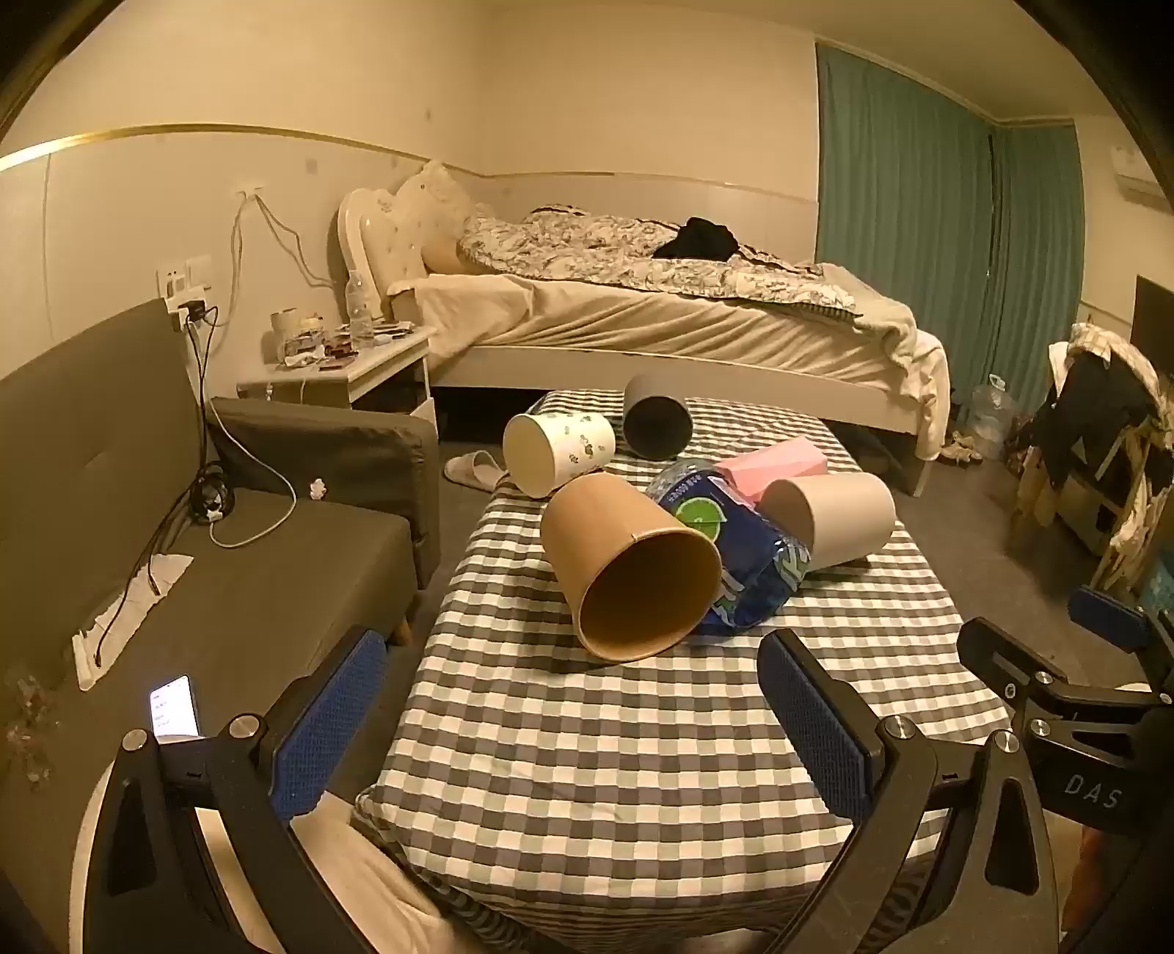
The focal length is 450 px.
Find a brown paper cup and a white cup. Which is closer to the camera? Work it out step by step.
Brown paper cup: at (637, 577), depth ≈ 28.7 cm
White cup: at (548, 448), depth ≈ 35.3 cm
Compare the depths: 28.7 < 35.3
Closer: brown paper cup
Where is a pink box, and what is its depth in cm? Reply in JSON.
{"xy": [752, 472], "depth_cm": 33.2}
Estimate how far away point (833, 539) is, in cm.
27.3
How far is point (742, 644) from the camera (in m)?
0.255
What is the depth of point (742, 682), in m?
0.232
